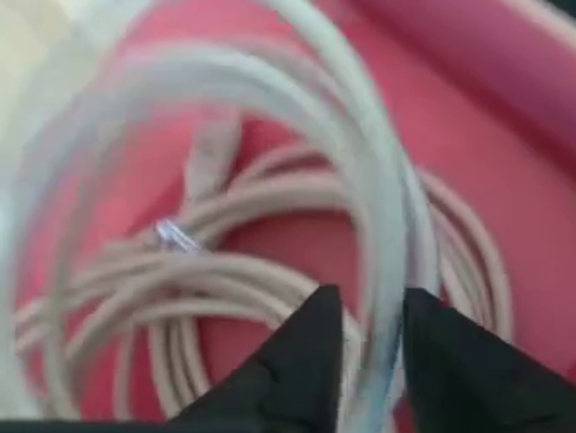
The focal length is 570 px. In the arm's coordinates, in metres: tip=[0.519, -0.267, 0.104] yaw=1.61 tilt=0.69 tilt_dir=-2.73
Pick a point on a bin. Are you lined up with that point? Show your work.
Bin: at (295, 242)
Spot straight below the gripper: (430, 337)
Gap right in the picture: about -0.052 m
Gap up in the picture: about 0.038 m
Picture right, in the arm's axes = (cos(yaw), sin(yaw)) = (cos(1.61), sin(1.61)) = (-0.039, 0.999)
Picture up, in the arm's axes = (-sin(yaw), cos(yaw)) = (-0.999, -0.039)
Move = gap right * picture right + gap up * picture up = -0.052 * (-0.039, 0.999) + 0.038 * (-0.999, -0.039) = (-0.036, -0.053) m
Target = tip + move = (0.519, -0.267) + (-0.036, -0.053) = (0.483, -0.320) m
Length of the move = sqrt((-0.036)^2 + (-0.053)^2) = 0.064 m
Lined up (within 0.02 m)? 0.064 >= 0.02, so no
